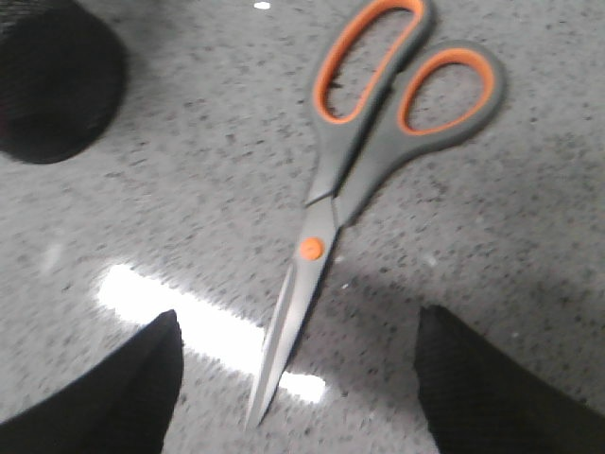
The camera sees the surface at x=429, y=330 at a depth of 10.6cm.
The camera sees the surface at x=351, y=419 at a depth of 19.4cm.
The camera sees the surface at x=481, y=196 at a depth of 19.8cm.
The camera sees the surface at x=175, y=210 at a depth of 21.8cm.
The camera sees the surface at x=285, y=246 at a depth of 20.8cm.
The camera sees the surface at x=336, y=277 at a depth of 20.3cm.
